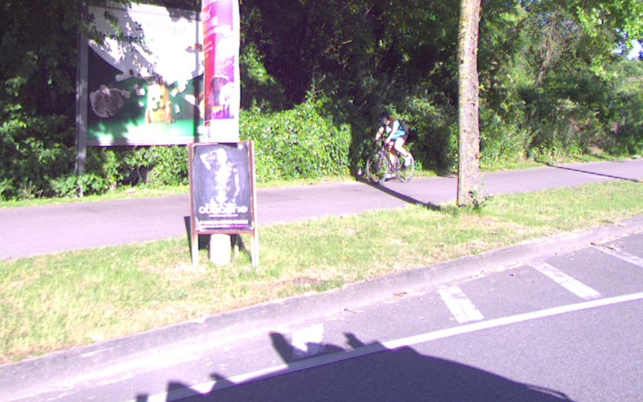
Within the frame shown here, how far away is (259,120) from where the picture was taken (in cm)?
1700

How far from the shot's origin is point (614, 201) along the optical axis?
13.4 metres

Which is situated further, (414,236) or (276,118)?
(276,118)

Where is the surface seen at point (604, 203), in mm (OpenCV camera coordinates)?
(4858, -14, 12985)

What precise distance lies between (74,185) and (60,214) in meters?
3.47

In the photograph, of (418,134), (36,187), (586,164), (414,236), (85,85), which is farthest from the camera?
(586,164)

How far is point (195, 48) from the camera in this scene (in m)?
14.6

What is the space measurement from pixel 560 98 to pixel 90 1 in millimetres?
22710

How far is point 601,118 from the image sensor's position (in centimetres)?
3257

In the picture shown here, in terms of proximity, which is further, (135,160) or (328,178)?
(328,178)

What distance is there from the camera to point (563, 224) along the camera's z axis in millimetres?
10227

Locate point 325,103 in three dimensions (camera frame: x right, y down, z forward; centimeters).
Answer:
(7, -229, 1681)

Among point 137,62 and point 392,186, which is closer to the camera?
point 137,62

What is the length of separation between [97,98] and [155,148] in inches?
72.6

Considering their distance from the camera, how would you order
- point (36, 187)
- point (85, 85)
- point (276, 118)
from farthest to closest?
1. point (276, 118)
2. point (85, 85)
3. point (36, 187)

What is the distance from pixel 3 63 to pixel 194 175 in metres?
8.57

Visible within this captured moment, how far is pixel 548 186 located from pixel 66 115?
10.3 metres

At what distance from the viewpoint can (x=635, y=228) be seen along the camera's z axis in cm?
1121

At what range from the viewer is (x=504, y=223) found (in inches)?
391

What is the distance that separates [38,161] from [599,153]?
22.3 m

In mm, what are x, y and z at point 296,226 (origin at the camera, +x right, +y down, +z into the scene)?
(-346, 322, 9156)

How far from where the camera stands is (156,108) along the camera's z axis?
1399 cm

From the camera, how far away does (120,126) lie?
13.4 meters
